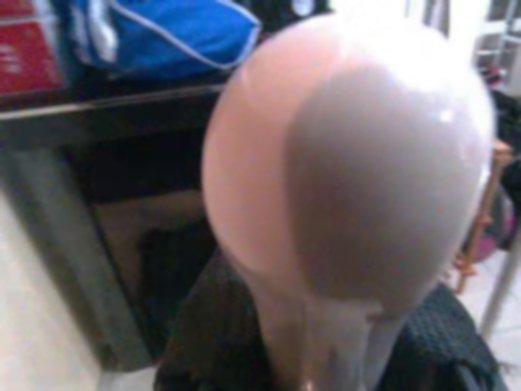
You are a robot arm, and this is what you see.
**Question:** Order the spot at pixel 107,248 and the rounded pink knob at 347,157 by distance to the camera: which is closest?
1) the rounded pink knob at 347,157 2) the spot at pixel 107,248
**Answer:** 1

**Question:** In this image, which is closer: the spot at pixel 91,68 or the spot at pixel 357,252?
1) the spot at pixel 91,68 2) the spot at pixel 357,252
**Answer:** 2

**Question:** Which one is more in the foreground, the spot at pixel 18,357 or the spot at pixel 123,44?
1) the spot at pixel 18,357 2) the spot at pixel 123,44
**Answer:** 2

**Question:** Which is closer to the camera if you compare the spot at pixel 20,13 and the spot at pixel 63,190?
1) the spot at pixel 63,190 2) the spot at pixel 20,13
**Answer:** 2

